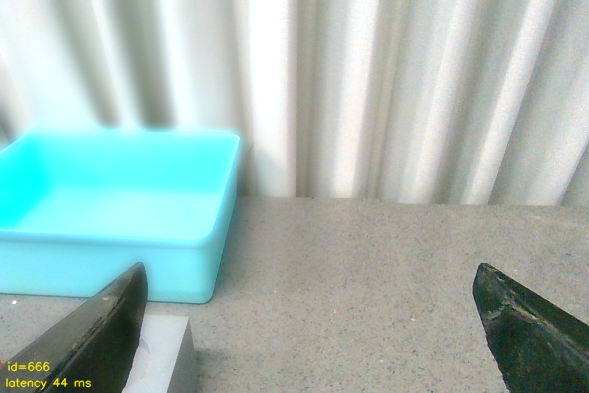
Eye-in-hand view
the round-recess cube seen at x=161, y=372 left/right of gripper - Left
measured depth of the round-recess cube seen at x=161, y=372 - 11.1 inches
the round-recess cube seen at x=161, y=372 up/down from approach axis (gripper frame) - Down 7.4 inches
